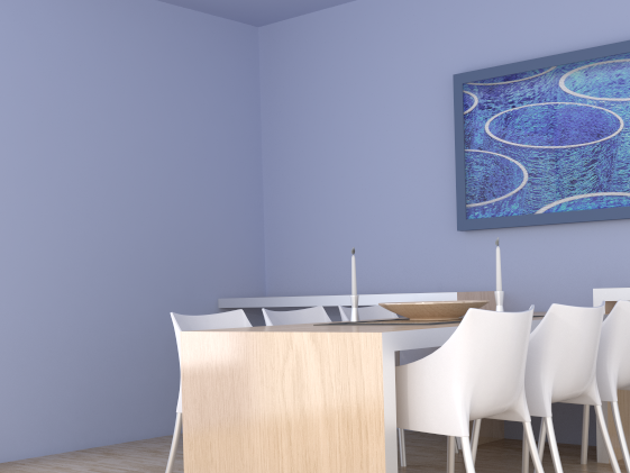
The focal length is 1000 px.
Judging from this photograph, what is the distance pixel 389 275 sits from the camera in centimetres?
619

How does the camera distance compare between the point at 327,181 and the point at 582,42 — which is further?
the point at 327,181

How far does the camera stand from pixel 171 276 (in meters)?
6.20

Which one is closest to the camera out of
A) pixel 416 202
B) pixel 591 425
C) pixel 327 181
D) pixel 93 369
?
pixel 591 425

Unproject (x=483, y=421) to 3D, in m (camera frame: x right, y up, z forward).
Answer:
(0.93, -1.02, 5.47)

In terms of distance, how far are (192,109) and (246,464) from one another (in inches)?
128

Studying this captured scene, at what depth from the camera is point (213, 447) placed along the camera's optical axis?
382 cm

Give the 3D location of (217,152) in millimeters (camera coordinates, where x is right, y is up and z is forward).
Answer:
(-642, 550, 6579)

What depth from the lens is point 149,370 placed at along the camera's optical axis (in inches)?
237

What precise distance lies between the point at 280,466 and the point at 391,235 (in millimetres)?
2788

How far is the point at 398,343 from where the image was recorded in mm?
3385

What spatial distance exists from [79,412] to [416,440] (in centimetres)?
193

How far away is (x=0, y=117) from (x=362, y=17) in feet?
7.70

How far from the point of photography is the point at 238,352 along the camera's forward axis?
3748 millimetres

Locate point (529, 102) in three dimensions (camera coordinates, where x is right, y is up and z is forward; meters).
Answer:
(1.17, 0.72, 5.53)

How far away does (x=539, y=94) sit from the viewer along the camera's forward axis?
5.49 meters

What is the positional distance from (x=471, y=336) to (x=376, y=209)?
3.00m

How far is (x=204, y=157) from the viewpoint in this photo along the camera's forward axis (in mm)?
6492

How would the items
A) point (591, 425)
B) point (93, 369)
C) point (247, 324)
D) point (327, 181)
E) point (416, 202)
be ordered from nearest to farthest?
1. point (247, 324)
2. point (591, 425)
3. point (93, 369)
4. point (416, 202)
5. point (327, 181)

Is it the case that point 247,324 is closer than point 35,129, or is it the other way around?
point 247,324

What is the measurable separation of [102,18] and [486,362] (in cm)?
359

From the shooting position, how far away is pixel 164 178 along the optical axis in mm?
6212
